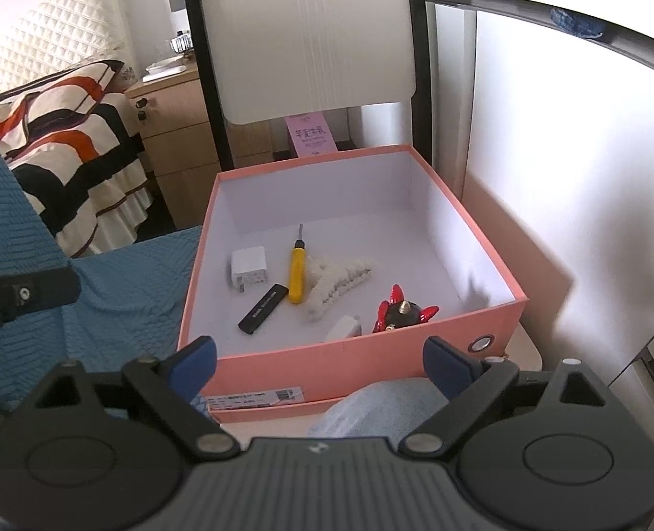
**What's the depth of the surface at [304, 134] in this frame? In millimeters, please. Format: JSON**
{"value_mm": 1313}

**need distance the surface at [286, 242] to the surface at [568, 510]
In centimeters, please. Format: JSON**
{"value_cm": 53}

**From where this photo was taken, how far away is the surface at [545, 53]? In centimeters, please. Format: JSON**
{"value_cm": 24}

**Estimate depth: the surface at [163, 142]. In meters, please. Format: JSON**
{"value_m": 0.99}

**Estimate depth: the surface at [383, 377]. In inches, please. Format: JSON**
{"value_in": 12}

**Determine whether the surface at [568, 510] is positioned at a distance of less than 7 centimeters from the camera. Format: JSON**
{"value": true}

